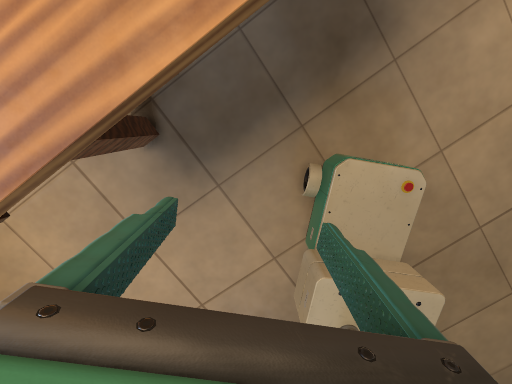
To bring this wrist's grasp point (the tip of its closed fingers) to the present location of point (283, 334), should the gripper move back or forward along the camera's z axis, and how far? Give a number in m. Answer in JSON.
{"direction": "back", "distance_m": 0.138}

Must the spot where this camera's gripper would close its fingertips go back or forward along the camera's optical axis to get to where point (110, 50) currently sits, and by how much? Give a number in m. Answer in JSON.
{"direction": "forward", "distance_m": 0.109}

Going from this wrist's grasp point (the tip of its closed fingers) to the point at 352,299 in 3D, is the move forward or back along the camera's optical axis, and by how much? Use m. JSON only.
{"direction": "back", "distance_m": 0.069}

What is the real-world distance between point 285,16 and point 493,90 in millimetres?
927

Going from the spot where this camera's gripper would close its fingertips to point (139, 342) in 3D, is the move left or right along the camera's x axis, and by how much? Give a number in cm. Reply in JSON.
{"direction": "left", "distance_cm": 2.2}

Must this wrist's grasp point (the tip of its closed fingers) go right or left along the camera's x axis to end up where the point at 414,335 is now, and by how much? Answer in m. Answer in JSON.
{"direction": "right", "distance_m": 0.065}

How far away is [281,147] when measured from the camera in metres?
1.103

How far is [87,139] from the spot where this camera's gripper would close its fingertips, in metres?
0.303

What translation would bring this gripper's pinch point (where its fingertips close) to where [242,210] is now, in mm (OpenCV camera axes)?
(-57, 60, 965)

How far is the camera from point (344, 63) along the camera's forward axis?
40.33 inches

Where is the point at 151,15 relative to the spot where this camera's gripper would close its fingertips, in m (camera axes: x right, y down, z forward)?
(-0.122, -0.241, 0.100)

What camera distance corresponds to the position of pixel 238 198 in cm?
115.6

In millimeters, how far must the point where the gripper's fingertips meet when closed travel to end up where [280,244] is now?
1045

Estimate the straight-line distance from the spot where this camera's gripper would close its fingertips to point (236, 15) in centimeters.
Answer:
27.6

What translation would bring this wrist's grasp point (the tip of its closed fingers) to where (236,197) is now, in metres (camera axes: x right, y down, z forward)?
(-0.084, -0.001, 0.948)

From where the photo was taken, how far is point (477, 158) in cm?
113.6

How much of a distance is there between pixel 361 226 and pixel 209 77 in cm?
84.5

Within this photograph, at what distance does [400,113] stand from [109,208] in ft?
4.446

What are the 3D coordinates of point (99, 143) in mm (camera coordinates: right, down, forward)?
(-416, -129, 670)

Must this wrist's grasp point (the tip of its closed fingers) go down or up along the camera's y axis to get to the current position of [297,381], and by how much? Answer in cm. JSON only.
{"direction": "down", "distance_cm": 1.6}
